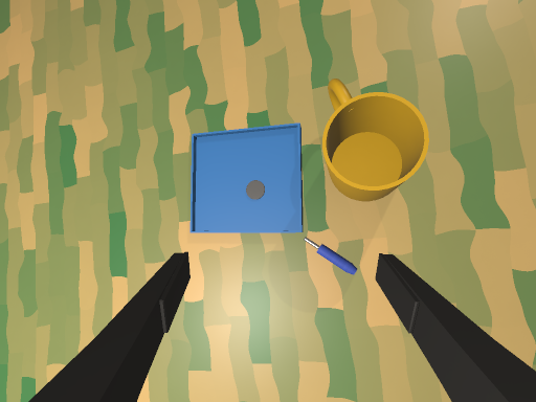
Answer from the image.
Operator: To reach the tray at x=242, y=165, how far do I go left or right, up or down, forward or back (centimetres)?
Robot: 3.4 centimetres left, then 0.8 centimetres up, then 19.5 centimetres forward
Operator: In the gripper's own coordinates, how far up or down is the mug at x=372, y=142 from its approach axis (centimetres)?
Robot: 3.8 centimetres up
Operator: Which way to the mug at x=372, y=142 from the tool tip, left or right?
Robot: right
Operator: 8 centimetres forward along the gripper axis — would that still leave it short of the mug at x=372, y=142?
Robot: yes
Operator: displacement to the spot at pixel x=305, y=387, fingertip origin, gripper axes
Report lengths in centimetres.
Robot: 3.1 centimetres right, then 19.5 centimetres down, then 8.4 centimetres forward
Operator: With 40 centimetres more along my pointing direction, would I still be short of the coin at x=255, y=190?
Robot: no
